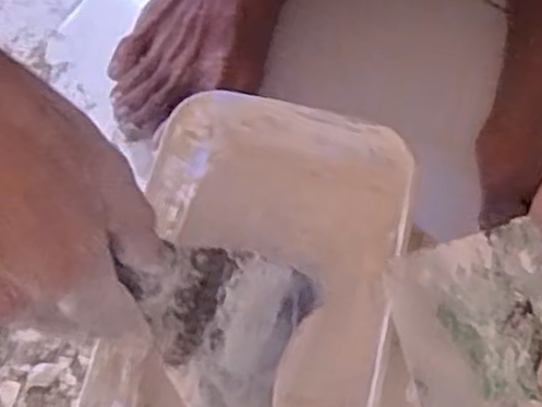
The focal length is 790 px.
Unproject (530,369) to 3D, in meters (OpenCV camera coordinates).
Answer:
(0.109, 0.070, 0.327)

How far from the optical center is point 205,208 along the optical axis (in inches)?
18.76

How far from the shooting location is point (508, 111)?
0.466 meters

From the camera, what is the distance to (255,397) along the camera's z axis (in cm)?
39.8

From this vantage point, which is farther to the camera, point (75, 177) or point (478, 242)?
point (478, 242)

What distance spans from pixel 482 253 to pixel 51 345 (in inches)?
10.66

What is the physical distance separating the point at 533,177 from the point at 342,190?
114mm

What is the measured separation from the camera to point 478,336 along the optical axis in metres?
0.317

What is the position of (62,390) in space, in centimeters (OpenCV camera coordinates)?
(-11.8, 10.6, 47.1)

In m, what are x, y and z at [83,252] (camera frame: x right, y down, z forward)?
(-0.064, 0.017, 0.281)

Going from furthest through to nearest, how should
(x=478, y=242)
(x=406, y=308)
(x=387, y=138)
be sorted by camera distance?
1. (x=387, y=138)
2. (x=478, y=242)
3. (x=406, y=308)

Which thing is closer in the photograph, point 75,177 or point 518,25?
point 75,177

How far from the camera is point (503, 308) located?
12.96 inches

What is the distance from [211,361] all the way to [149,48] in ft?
0.723

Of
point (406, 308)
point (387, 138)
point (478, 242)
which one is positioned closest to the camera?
point (406, 308)

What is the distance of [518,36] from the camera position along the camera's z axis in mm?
466

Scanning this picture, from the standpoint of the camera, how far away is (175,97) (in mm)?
490

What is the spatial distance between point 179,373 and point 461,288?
0.136 metres

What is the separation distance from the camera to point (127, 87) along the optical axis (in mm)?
504

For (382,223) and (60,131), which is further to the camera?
(382,223)

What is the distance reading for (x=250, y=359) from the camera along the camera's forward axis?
0.397 metres

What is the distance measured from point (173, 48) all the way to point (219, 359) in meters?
0.209

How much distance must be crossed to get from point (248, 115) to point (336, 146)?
0.171 ft
